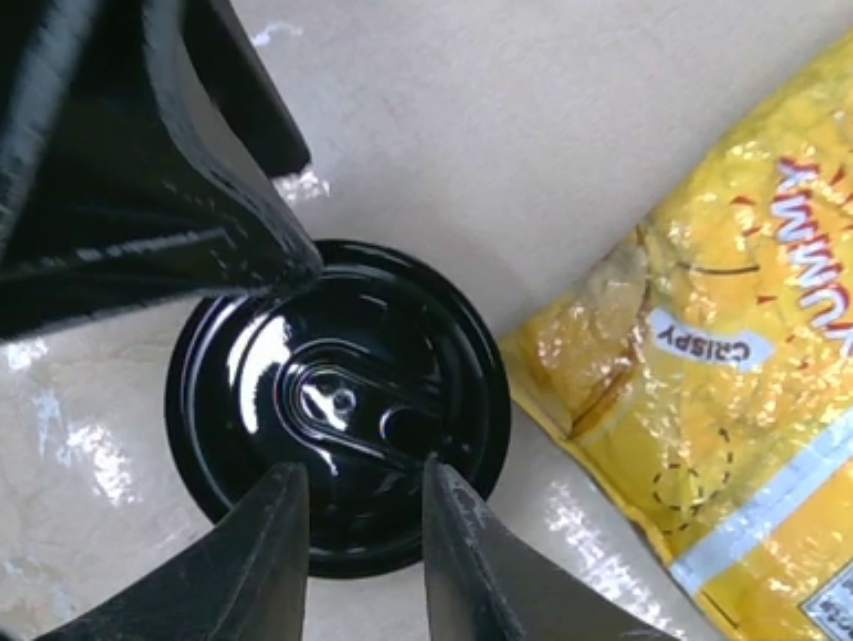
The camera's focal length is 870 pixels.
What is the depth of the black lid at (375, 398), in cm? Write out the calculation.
True size ≈ 9.2 cm
Endpoints: (191, 490), (492, 340)
Apparent size = sqrt((492 - 191)^2 + (490 - 340)^2) = 336 px
Distance from the camera = focal length * true size / apparent size = 870 * 9.2 / 336 = 23.8 cm
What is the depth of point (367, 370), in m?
0.24
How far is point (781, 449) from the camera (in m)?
0.22
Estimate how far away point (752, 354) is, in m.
0.22
